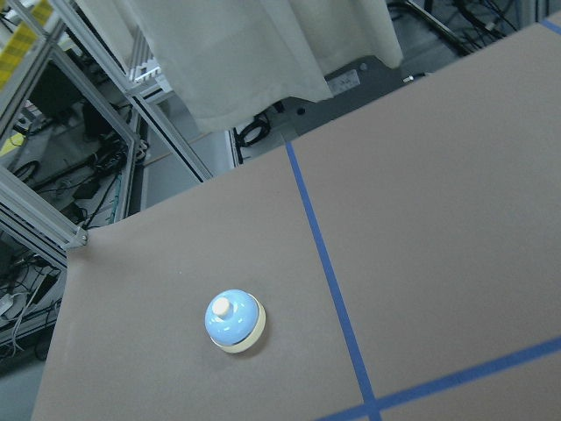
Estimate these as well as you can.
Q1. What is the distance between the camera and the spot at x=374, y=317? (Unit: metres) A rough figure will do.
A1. 0.40 meters

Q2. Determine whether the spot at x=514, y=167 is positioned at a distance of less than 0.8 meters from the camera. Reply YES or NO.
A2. YES

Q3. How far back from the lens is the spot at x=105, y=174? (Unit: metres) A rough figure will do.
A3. 2.41 meters

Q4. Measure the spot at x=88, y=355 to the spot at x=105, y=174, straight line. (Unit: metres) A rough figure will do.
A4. 2.09 meters

